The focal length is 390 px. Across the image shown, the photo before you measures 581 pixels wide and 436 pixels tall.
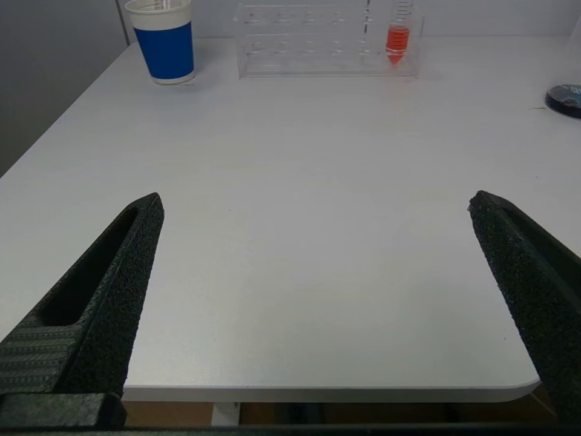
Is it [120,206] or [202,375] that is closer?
[202,375]

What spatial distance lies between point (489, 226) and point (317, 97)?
0.385 m

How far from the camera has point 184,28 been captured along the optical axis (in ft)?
1.541

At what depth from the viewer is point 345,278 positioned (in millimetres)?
259

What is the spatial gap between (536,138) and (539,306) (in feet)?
1.200

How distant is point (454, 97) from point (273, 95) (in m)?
0.217

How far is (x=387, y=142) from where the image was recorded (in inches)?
15.24

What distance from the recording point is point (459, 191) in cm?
32.6

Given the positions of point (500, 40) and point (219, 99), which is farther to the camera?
point (500, 40)

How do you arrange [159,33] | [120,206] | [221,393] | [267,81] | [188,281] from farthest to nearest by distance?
1. [267,81]
2. [159,33]
3. [120,206]
4. [188,281]
5. [221,393]

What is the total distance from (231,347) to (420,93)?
0.384m

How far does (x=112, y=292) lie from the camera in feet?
0.277

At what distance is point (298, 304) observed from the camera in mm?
245

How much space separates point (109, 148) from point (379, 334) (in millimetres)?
318

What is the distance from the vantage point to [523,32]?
25.06 inches

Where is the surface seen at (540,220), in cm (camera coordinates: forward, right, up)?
(29.9, 19.2, -0.2)

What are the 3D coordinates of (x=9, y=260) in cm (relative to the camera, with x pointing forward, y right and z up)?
(27.9, -20.3, -3.0)

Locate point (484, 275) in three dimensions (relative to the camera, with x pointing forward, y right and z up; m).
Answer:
(0.258, 0.129, -0.038)

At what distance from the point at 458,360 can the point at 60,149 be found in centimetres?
39.7

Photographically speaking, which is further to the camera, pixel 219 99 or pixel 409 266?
pixel 219 99

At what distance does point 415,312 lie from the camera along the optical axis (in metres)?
0.239

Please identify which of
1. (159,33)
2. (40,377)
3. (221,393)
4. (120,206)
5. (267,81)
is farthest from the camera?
(267,81)

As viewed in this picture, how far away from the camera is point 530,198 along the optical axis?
1.038 feet
